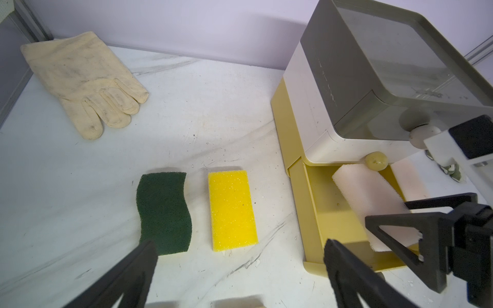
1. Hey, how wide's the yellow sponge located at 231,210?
6.8 cm
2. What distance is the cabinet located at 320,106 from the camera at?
25.6 cm
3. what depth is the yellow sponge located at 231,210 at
27.8 cm
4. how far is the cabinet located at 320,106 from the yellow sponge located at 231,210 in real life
20.1 cm
